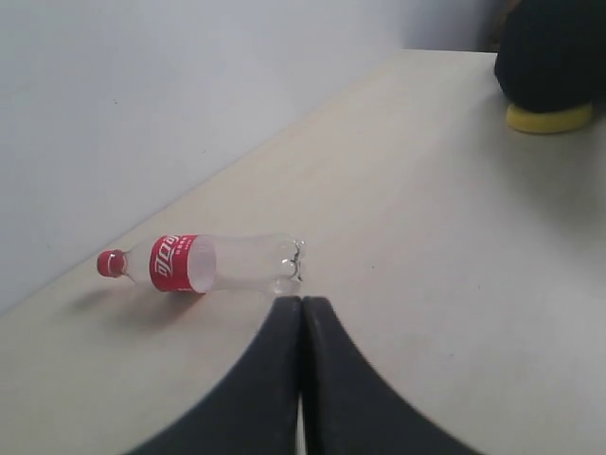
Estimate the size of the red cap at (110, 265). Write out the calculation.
Actual span ≈ 3.0 cm
Endpoints: (110, 250), (110, 277)
Apparent span = 277 − 250 = 27 px
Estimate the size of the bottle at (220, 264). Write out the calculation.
Actual span ≈ 23.1 cm
Endpoints: (97, 264), (300, 264)
Apparent span = 300 − 97 = 203 px
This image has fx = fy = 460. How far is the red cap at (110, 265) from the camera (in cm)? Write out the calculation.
Depth = focal length × actual span / apparent span = 460 × 3.0 / 27 = 51.1 cm
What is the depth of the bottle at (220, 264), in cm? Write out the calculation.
Depth = focal length × actual span / apparent span = 460 × 23.1 / 203 = 52.3 cm
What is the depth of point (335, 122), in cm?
80.1
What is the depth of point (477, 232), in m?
0.500
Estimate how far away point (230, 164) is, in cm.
76.0
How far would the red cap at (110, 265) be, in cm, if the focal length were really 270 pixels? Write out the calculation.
Depth = focal length × actual span / apparent span = 270 × 3.0 / 27 = 30.0 cm
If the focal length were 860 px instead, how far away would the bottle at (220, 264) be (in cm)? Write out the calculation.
Depth = focal length × actual span / apparent span = 860 × 23.1 / 203 = 97.9 cm
